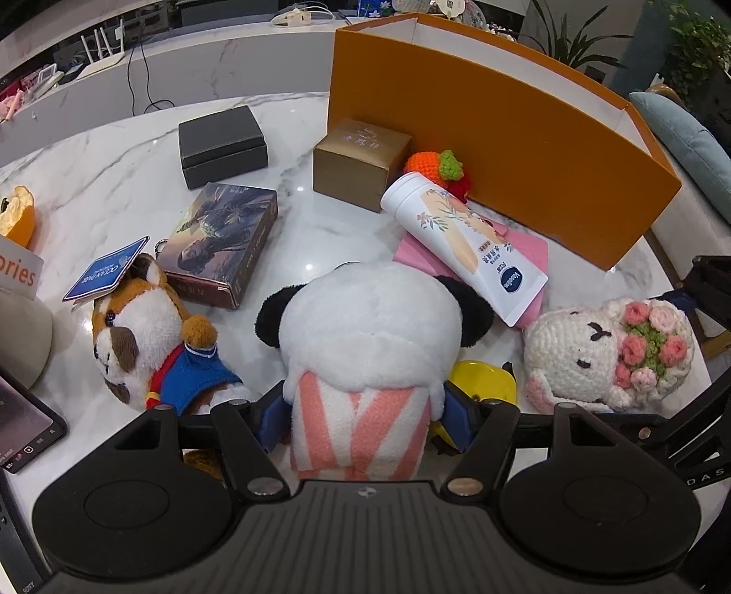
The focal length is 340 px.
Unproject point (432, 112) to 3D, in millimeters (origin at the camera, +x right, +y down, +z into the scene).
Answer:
(49, -144, 222)

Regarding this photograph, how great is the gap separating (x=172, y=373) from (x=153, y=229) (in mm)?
155

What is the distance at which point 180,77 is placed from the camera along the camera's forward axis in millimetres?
855

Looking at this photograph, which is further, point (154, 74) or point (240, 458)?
point (154, 74)

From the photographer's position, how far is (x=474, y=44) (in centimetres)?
30.9

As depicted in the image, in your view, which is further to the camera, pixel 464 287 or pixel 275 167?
pixel 275 167

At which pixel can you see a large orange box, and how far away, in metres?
(493, 151), 0.226 metres

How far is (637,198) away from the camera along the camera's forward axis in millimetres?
190

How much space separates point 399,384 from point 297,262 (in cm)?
13.3

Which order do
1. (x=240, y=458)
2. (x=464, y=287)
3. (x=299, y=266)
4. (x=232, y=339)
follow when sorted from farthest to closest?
1. (x=299, y=266)
2. (x=232, y=339)
3. (x=464, y=287)
4. (x=240, y=458)

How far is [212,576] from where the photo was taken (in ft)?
0.113

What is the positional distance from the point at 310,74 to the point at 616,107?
104.5 centimetres

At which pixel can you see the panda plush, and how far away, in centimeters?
[379,329], 11.9 centimeters

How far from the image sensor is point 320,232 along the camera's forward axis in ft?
0.770

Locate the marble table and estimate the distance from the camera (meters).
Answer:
(137,151), 0.275 meters

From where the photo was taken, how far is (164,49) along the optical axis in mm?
768

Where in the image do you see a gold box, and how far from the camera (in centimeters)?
[361, 160], 21.8 centimeters

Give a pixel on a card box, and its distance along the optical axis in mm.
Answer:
(224,242), 190 mm

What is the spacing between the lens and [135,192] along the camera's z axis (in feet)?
0.793

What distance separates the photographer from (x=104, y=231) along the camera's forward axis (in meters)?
0.216

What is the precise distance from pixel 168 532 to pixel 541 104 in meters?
0.270

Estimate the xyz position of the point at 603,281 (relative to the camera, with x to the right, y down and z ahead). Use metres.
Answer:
(0.210, -0.022, 0.250)

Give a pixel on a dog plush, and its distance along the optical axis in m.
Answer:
(146, 329), 0.120 m
